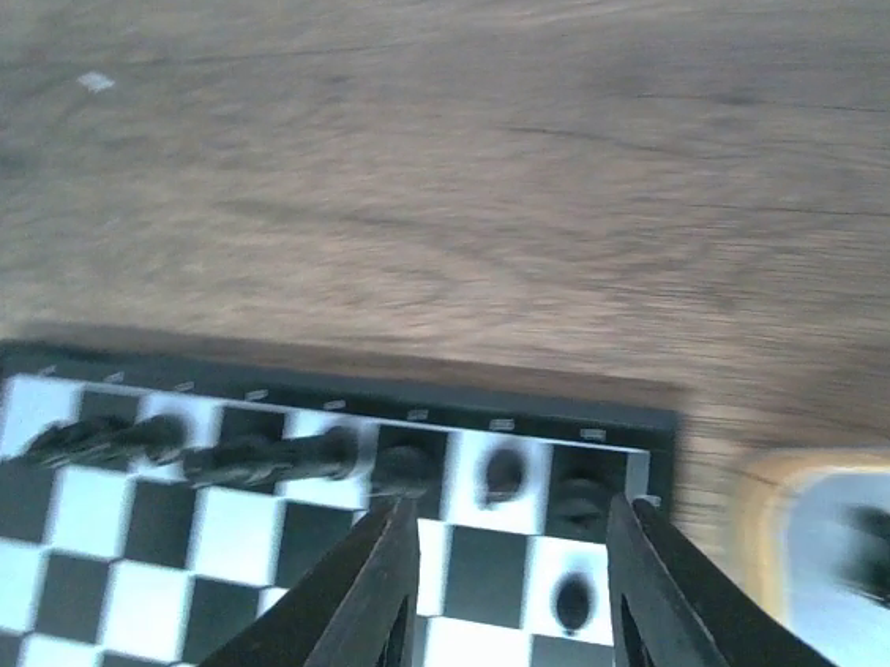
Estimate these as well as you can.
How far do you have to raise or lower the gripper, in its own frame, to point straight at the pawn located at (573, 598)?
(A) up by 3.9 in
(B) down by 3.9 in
B
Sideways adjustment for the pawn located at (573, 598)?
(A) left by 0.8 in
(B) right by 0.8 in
B
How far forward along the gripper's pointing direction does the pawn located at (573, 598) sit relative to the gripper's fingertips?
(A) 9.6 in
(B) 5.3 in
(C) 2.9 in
C
